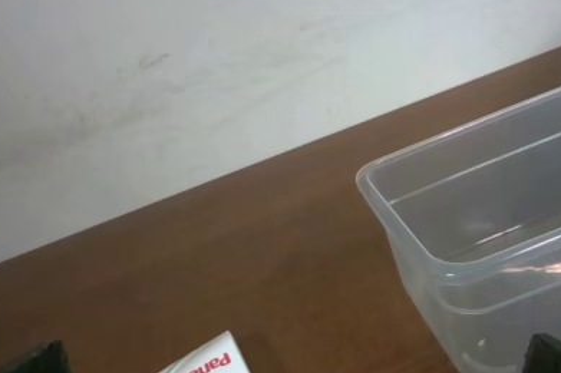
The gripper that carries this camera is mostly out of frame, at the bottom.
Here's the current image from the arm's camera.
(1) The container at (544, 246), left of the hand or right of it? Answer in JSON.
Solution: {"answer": "right"}
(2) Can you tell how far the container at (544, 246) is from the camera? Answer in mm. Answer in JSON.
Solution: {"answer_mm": 207}
